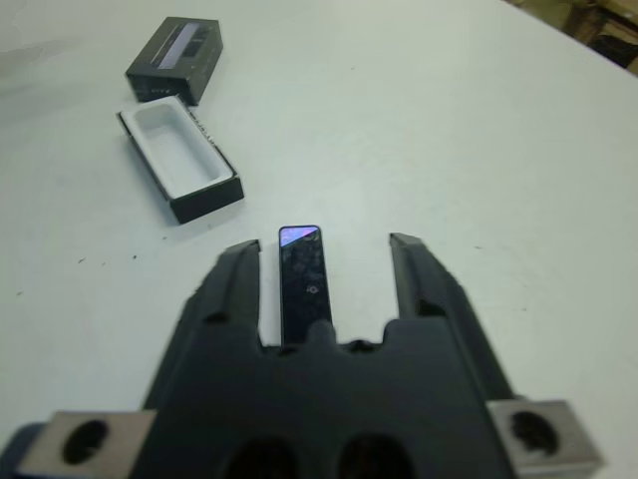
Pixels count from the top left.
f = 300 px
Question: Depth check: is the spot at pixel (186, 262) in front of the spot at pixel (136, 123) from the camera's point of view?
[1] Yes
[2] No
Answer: 1

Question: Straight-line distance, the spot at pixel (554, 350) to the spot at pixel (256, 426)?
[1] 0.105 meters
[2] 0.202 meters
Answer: 2

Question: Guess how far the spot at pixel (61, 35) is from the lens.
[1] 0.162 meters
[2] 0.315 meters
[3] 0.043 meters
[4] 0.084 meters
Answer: 2

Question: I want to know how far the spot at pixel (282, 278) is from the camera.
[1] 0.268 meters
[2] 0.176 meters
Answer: 2

